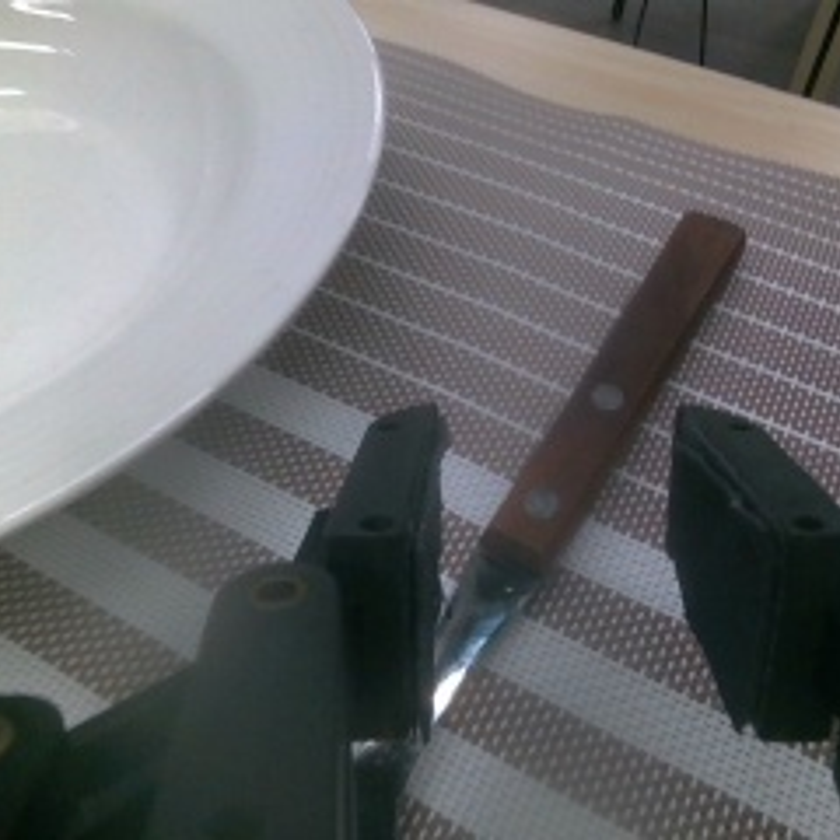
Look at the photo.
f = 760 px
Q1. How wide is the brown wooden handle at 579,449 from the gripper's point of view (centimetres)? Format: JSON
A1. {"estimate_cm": 1.3}

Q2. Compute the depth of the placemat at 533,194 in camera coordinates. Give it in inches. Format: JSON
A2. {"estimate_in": 7.7}

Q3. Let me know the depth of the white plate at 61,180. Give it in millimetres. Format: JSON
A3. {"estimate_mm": 186}

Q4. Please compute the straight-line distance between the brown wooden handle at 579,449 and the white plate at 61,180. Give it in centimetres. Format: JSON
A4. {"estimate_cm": 14.5}

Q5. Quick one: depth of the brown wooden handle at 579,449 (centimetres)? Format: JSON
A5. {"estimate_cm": 14.0}

